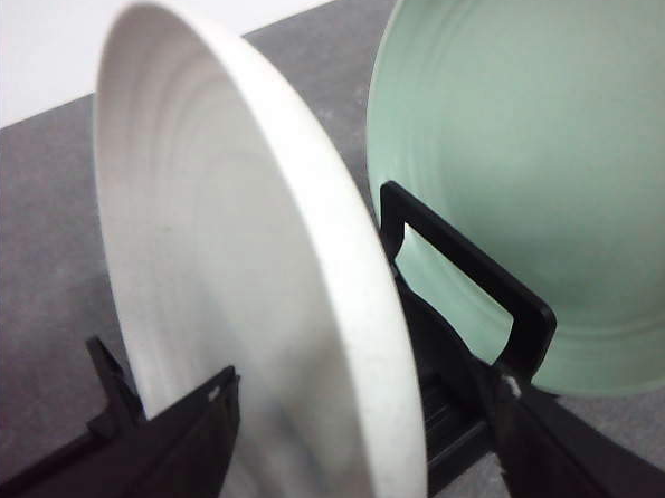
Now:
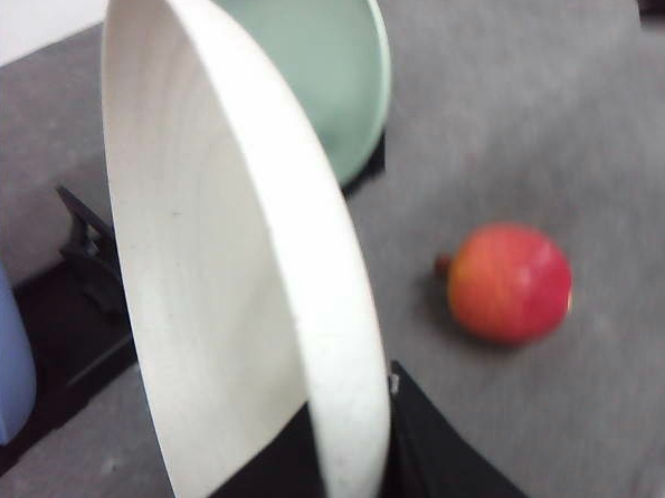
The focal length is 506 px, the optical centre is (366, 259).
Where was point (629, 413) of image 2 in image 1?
out of view
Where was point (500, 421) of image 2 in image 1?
out of view
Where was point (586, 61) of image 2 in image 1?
out of view
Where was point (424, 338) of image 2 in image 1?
out of view
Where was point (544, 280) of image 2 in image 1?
out of view
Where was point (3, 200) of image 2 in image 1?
[65, 284]
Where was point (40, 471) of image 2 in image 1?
out of view
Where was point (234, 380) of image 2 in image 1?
out of view
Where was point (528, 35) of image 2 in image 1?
out of view
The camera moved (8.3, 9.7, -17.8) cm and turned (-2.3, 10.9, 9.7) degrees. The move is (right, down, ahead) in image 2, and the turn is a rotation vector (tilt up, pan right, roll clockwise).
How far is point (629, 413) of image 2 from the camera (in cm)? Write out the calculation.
Same point in image 1: out of view, so can't triangulate
Depth ≈ 32.1 cm
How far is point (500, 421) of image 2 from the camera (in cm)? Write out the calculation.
Same point in image 1: out of view, so can't triangulate
Depth ≈ 32.2 cm
